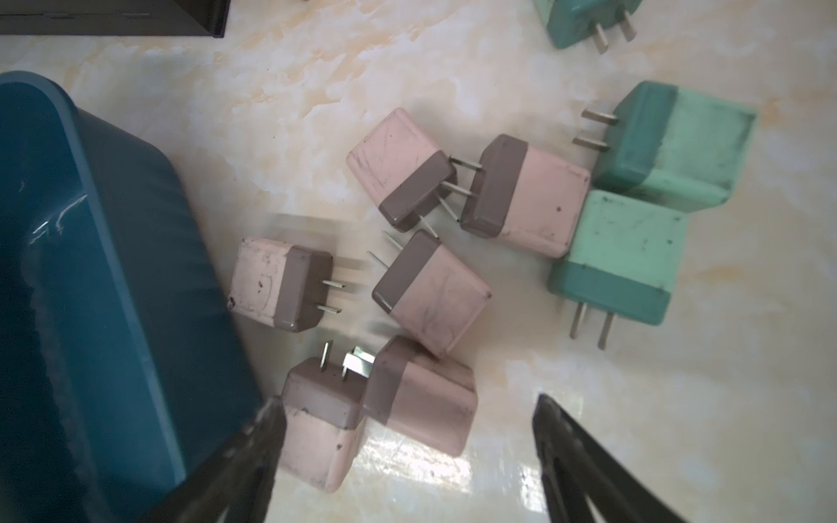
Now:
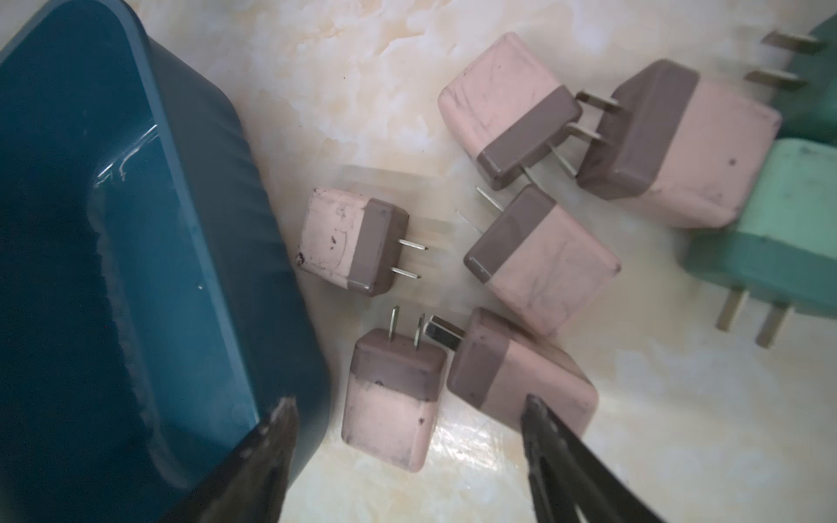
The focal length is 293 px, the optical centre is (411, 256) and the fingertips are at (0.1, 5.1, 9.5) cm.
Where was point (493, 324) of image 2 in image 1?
[398, 349]
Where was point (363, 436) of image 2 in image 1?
[287, 457]
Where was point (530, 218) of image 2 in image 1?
[420, 258]
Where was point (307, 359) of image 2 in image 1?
[240, 395]
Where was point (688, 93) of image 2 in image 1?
[521, 159]
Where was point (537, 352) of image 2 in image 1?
[432, 369]
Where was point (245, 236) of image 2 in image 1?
[174, 285]
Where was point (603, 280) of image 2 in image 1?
[478, 306]
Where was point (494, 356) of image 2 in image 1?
[394, 377]
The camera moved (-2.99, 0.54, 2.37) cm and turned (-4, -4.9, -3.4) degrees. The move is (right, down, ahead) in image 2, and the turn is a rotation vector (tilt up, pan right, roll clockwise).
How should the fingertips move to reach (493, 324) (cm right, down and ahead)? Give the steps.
Match in image 1: (398, 349)
Lens distortion: small
Without the rotation = (398, 349) rotated by (4, 4.9, 3.4) degrees = (418, 327)
Shift in x = 418 - 493 = -75 px
Pixels from centre = 418 - 411 = 7 px
Depth = (focal length * move right - pixels from centre * move ahead) / shift = (293 * (-2.99) - 7 * 2.37) / (-75) = (-876.07 - 16.59) / (-75) = -892.66 / (-75) = 11.9 cm
Right of the camera: about 3.3 cm
Down from the camera: about 2.6 cm
From the fingertips = (right, down, depth) - fingertips = (3.3, 2.6, 11.9) - (0.1, 5.1, 9.5) = (3.2, -2.5, 2.4) cm
Between the fingers? no
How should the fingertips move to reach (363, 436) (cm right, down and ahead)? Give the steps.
Match in image 1: (287, 457)
Lens distortion: small
Without the rotation = (287, 457) rotated by (4, 4.9, 3.4) degrees = (310, 416)
Shift in x = 310 - 363 = -53 px
Pixels from centre = 310 - 411 = -101 px
Depth = (focal length * move right - pixels from centre * move ahead) / shift = (293 * (-2.99) - (-101) * 2.37) / (-53) = (-876.07 - (-239.37)) / (-53) = -636.7 / (-53) = 12.0 cm
Right of the camera: about -2.0 cm
Down from the camera: about 6.9 cm
From the fingertips = (right, down, depth) - fingertips = (-2.0, 6.9, 12.0) - (0.1, 5.1, 9.5) = (-2.1, 1.8, 2.5) cm
Between the fingers? no
